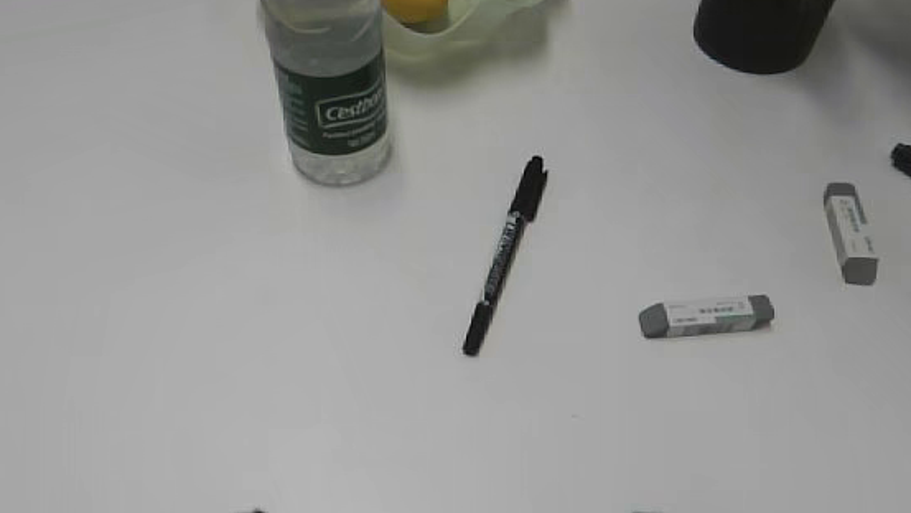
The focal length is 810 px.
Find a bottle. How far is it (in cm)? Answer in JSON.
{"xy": [322, 30], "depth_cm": 38.8}
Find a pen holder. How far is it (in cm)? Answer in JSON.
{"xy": [758, 30], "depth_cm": 50.7}
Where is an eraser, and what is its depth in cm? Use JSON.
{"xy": [857, 256], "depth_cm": 43.0}
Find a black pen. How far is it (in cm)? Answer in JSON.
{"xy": [534, 178], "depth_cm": 46.2}
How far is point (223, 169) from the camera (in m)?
0.476
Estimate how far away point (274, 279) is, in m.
0.431
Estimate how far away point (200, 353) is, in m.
0.404
